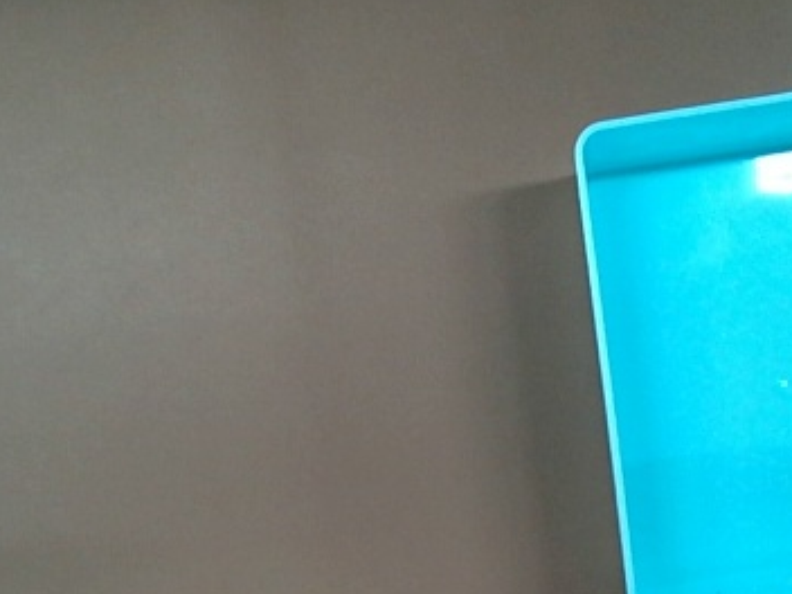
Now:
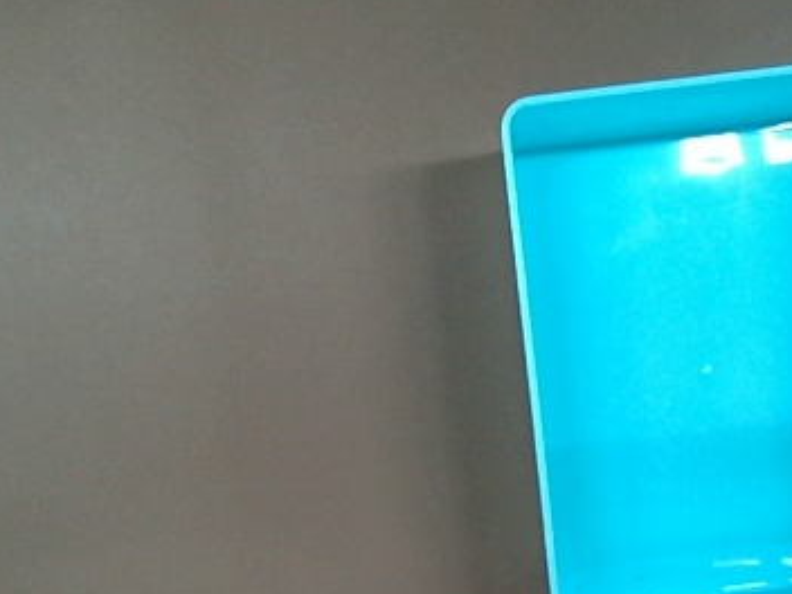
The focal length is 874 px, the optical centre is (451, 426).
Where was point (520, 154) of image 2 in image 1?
[594, 177]
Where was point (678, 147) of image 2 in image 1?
[752, 165]
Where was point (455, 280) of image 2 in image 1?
[532, 301]
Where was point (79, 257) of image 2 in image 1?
[176, 287]
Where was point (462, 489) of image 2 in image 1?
[541, 505]
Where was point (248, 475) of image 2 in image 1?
[334, 493]
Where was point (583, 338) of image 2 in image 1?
[659, 355]
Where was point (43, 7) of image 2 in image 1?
[143, 56]
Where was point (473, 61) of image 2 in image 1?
[547, 90]
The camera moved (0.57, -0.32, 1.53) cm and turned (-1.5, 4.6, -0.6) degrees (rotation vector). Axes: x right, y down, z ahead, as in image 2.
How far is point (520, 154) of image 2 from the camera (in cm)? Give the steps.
Match in image 1: (594, 177)
Lens distortion: small
Without the rotation = (594, 177) rotated by (1.5, -4.6, 0.6) degrees = (526, 156)
Parallax in x = 526 - 520 = 6 px, too small to triangulate
Depth by eye ~ 52.6 cm
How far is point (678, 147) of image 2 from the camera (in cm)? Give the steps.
Match in image 1: (752, 165)
Lens distortion: small
Without the rotation = (752, 165) rotated by (1.5, -4.6, 0.6) degrees = (680, 149)
Parallax in x = 680 - 678 = 2 px, too small to triangulate
Depth by eye ~ 53.0 cm
